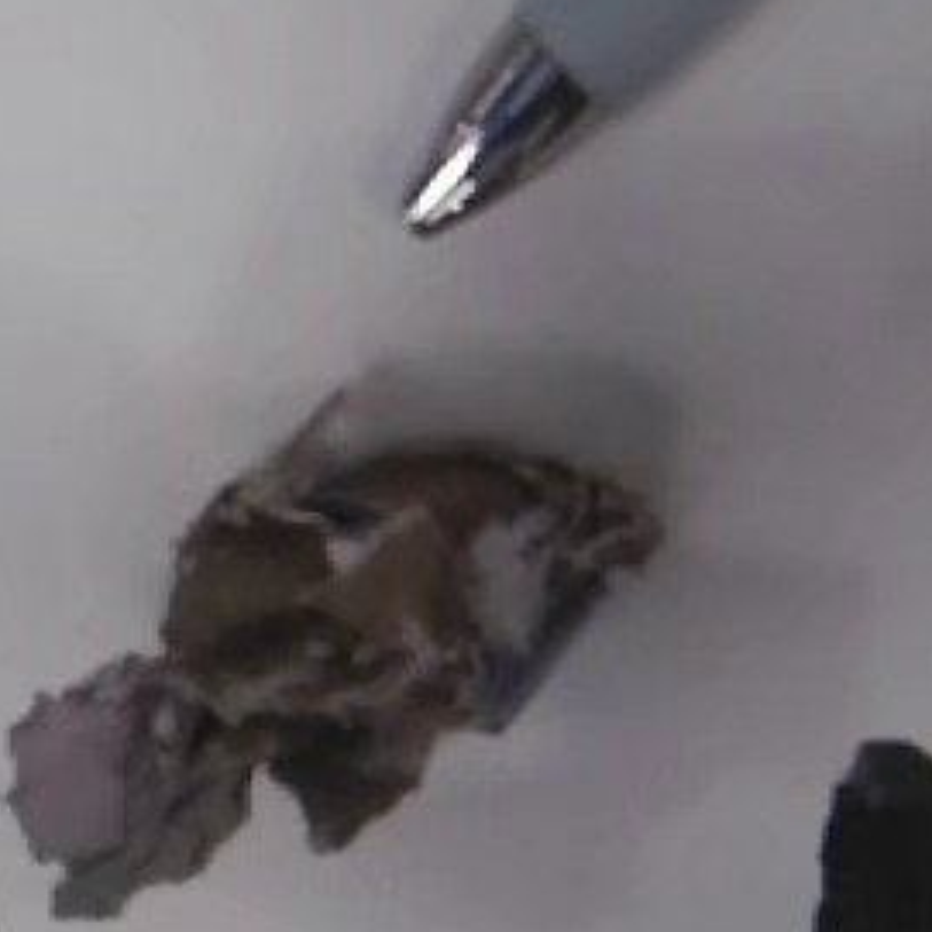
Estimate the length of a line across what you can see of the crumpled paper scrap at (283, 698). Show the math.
Physical size ≈ 4.8 cm
Edge pixels: (91, 919), (505, 445)
Apparent size = √((505 - 91)² + (919 - 445)²) = 629 px
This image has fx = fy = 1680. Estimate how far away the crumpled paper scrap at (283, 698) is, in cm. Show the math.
Distance from the camera = focal length × physical size / apparent size = 1680 × 4.8 / 629 = 12.8 cm
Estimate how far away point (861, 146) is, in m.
0.121
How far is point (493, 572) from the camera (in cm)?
12.8
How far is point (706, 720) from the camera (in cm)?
14.2
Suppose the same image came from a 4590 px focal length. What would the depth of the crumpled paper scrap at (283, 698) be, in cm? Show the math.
Distance from the camera = focal length × physical size / apparent size = 4590 × 4.8 / 629 = 35.0 cm
